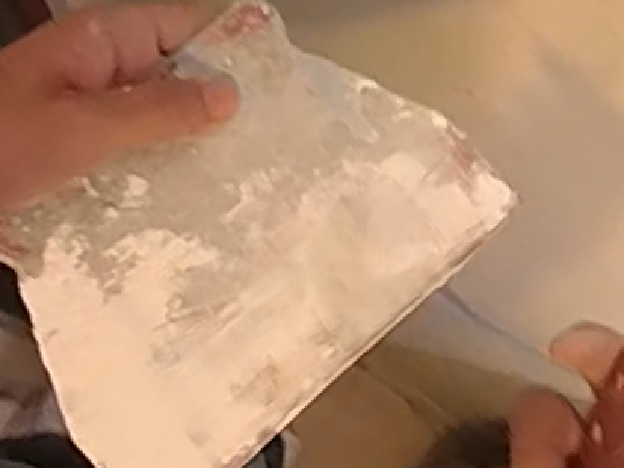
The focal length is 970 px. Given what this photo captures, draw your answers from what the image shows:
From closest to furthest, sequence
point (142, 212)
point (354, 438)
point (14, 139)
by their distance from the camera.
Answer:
point (14, 139) < point (142, 212) < point (354, 438)

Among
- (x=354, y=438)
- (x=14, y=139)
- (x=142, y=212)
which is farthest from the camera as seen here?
(x=354, y=438)

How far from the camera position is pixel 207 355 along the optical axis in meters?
0.337

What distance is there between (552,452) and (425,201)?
0.101m

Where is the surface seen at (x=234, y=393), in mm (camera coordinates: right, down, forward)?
(-27, 55, 334)

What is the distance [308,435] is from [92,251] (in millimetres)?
2081

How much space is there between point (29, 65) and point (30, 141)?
2.7cm

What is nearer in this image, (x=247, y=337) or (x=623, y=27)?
(x=247, y=337)

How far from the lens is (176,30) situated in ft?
1.187

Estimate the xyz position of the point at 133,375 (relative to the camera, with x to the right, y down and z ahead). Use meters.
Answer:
(-0.061, 0.049, 0.333)

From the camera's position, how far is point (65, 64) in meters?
0.328

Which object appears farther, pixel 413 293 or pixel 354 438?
pixel 354 438

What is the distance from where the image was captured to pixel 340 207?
0.355 meters

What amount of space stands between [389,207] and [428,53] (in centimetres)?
41.7

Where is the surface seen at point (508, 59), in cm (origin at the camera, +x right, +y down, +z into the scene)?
(13.5, -12.0, 67.4)

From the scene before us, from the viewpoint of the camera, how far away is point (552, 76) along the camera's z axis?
0.651m

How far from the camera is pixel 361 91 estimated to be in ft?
1.201

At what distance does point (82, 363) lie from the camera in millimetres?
332

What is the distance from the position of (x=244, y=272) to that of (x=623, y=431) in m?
0.142

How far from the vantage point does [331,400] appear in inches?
92.85

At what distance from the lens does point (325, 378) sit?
0.337 m

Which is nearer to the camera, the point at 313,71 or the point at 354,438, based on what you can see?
the point at 313,71

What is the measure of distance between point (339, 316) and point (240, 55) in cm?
10.6
